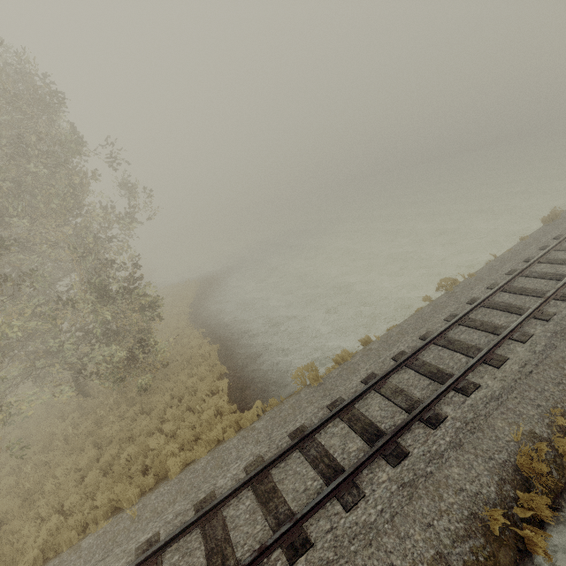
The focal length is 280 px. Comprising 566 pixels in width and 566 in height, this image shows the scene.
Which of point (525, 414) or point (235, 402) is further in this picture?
point (235, 402)

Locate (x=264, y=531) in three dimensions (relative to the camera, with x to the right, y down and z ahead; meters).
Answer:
(-0.38, 5.24, 5.95)

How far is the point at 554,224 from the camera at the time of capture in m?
15.5

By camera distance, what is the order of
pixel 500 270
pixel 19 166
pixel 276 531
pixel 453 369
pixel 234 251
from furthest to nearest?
1. pixel 234 251
2. pixel 500 270
3. pixel 19 166
4. pixel 453 369
5. pixel 276 531

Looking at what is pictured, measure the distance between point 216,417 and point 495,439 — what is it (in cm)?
853

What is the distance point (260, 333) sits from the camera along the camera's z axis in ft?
51.6

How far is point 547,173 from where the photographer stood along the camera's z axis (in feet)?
96.7

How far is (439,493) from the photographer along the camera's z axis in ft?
18.9

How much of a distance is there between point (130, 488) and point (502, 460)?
966 centimetres

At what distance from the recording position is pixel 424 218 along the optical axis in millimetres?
28297

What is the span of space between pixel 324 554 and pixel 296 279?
17.9 m

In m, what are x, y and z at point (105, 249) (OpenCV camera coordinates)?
(-8.45, -1.58, 13.48)

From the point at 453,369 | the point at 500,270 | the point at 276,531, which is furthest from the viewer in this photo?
the point at 500,270

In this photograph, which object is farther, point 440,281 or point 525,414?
point 440,281

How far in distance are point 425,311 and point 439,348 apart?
2669mm

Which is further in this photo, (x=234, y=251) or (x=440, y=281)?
(x=234, y=251)

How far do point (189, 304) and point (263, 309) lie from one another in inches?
340

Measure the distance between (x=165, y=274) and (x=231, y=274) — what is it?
16.4 metres

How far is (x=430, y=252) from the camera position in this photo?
792 inches

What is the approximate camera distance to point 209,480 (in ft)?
24.9

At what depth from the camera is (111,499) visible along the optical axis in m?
7.93
